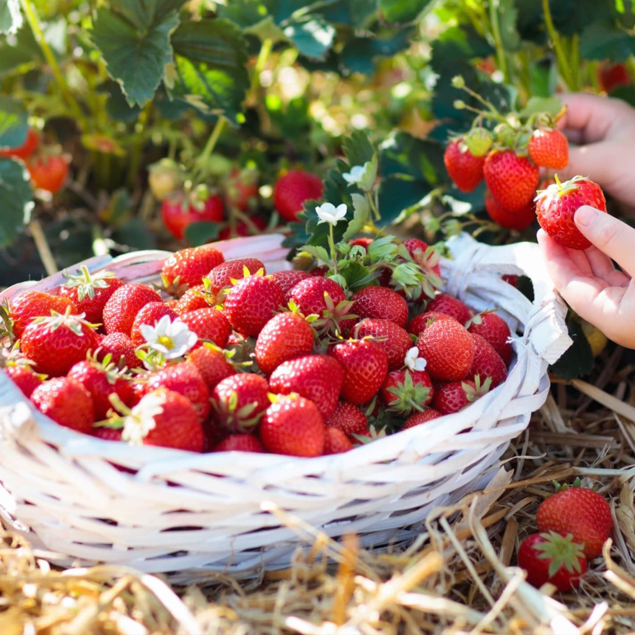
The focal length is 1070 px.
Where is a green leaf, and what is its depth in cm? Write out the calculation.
Position in the image: (210, 67)
Edges: (201, 21), (230, 120)
Apparent size = √((230 - 201)² + (120 - 21)²) = 103 px
True size ≈ 7.1 cm
Depth = focal length × true size / apparent size = 1070 × 7.1 / 103 = 73.8 cm
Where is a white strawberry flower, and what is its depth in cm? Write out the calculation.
Position in the image: (169, 337)
Edges: (139, 329), (195, 343)
Apparent size = √((195 - 139)² + (343 - 329)²) = 58 px
True size ≈ 2.8 cm
Depth = focal length × true size / apparent size = 1070 × 2.8 / 58 = 51.7 cm
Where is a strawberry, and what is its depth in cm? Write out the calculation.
Position in the image: (164, 422)
Edges: (123, 417), (202, 427)
Apparent size = √((202 - 123)² + (427 - 417)²) = 80 px
True size ≈ 3.6 cm
Depth = focal length × true size / apparent size = 1070 × 3.6 / 80 = 48.1 cm
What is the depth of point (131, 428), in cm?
48.1
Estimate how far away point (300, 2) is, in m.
0.772
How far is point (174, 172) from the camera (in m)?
0.800
